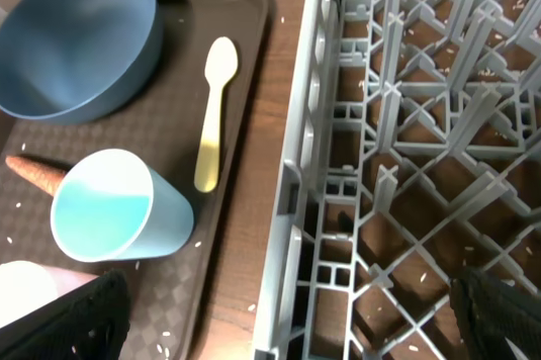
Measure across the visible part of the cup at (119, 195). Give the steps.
True span ≈ 7.5 cm
Edge pixels: (117, 149), (124, 259)
Span in pixels = √((124 - 117)² + (259 - 149)²) = 110 px
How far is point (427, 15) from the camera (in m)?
0.295
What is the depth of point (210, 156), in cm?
29.9
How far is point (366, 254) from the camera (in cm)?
24.8
